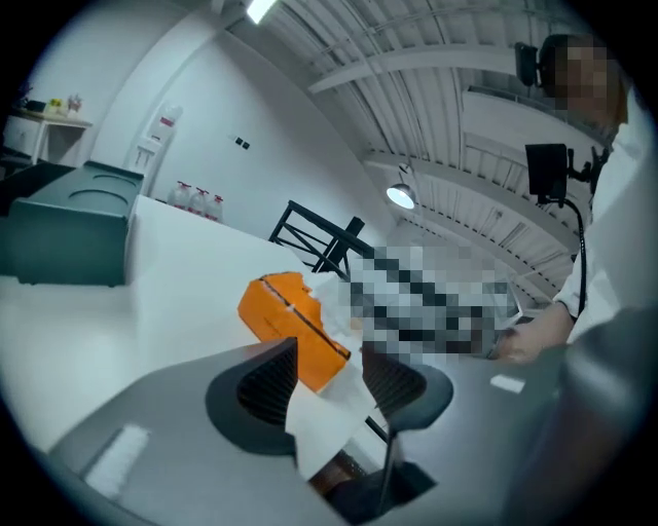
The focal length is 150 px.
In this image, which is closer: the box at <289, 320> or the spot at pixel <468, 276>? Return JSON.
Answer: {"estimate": "box at <289, 320>"}
